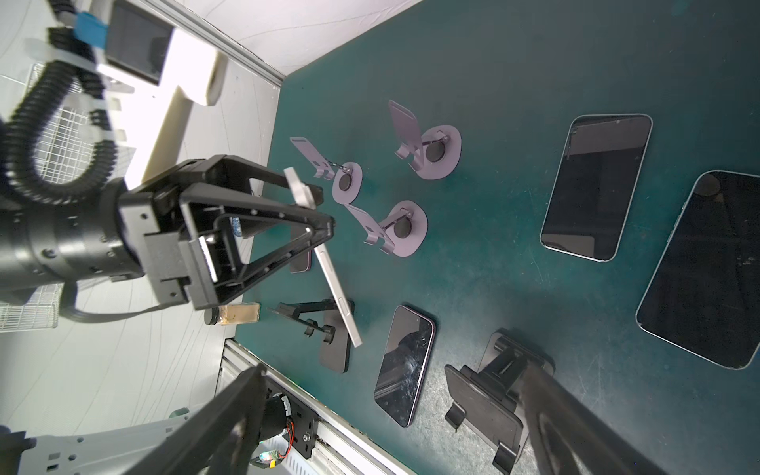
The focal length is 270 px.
How far sideways, vertically and forward or back is the grey stand at (x=434, y=147) from the tool tip, in mm?
Answer: 68 mm right, 9 mm up, 374 mm forward
What's the horizontal offset of the phone at (x=413, y=329) from the tool tip in this view, in mm?
Answer: 33 mm right
How far forward of the tool tip is the phone at (x=413, y=329), along the tool axis, in mm?
Answer: 231 mm
